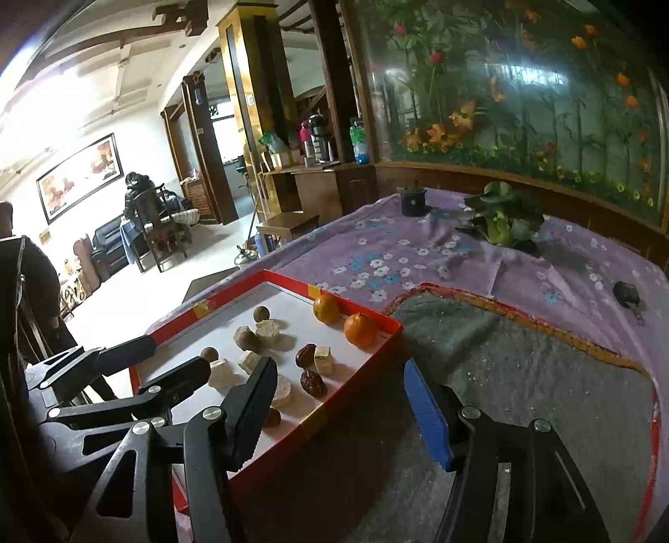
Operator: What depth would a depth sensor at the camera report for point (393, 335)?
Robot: 0.237m
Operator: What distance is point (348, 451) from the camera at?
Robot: 0.180m
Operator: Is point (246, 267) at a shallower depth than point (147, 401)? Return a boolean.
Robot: false
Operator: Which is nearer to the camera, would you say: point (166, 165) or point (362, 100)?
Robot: point (362, 100)
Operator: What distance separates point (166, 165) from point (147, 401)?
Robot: 5.135m
